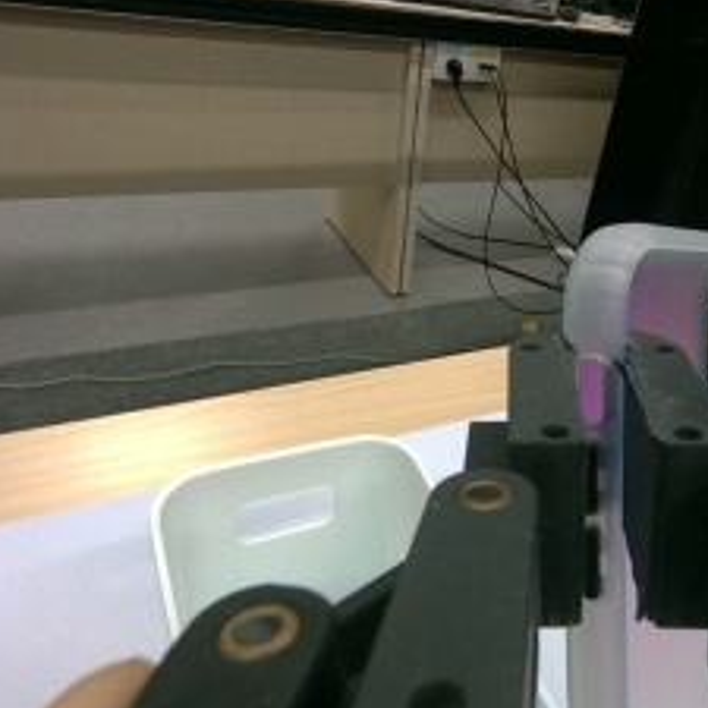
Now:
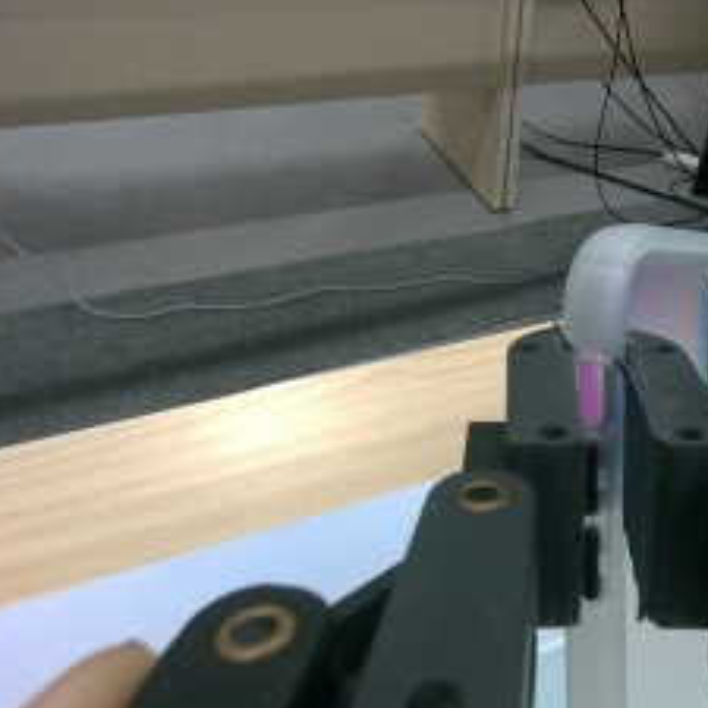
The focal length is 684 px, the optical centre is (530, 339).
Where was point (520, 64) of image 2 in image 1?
[415, 165]
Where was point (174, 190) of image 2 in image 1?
[76, 267]
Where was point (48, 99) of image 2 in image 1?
out of view
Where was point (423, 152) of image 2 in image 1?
[327, 240]
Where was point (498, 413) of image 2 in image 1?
[307, 431]
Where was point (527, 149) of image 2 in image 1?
[426, 240]
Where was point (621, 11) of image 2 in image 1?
[504, 124]
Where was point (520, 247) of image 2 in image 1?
[413, 328]
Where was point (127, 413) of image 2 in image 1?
hidden
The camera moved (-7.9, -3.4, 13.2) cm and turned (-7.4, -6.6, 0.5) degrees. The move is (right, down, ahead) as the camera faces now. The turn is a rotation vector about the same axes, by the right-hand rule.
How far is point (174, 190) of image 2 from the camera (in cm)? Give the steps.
In image 1: (76, 267)
Lens distortion: small
Without the rotation = (76, 267) rotated by (7.4, 6.6, -0.5) degrees = (173, 187)
Disparity in y = 187 - 190 = -3 px, too small to triangulate
Estimated depth ~ 172.1 cm
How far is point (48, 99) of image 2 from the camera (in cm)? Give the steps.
In image 1: out of view, so can't triangulate
Estimated depth ~ 122.6 cm
